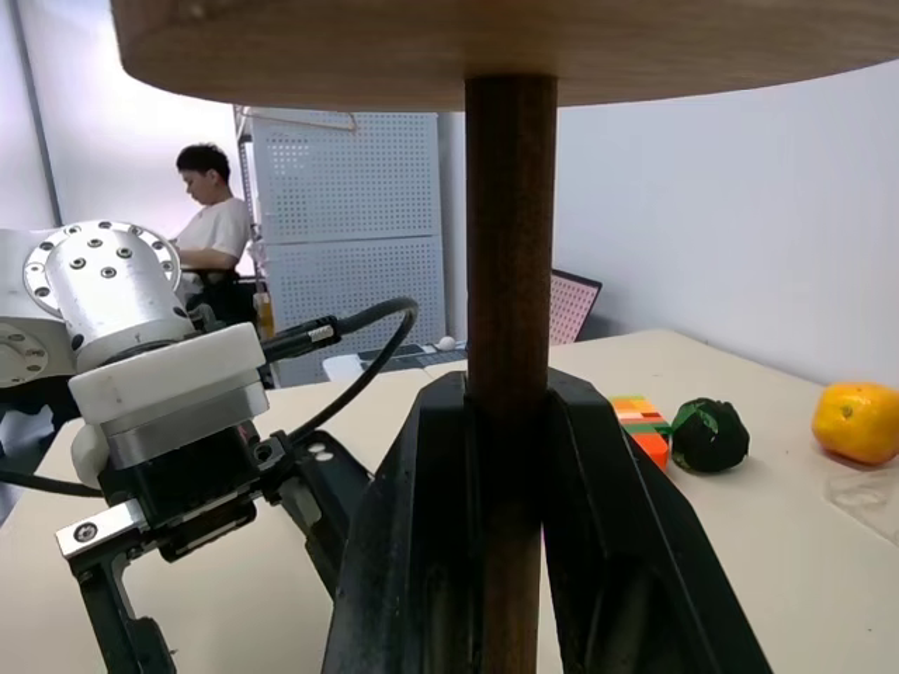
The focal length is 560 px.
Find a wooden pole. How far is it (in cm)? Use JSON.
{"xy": [510, 111], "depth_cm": 7.2}
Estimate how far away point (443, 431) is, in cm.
7.4
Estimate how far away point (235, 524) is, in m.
0.21
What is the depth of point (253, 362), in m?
0.16
